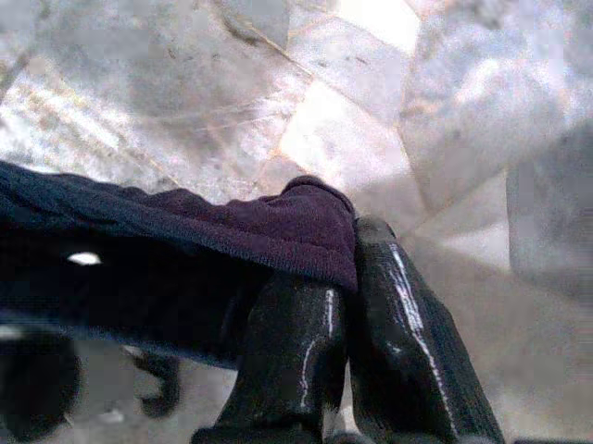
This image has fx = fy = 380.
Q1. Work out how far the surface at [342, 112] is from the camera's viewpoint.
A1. 72.1 cm

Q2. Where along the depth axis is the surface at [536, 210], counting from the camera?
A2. 68.3 cm

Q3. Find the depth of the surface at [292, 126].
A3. 72.7 cm

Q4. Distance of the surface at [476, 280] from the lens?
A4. 68.8 cm

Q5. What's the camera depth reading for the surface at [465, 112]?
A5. 70.1 cm

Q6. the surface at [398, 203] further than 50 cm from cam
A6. yes

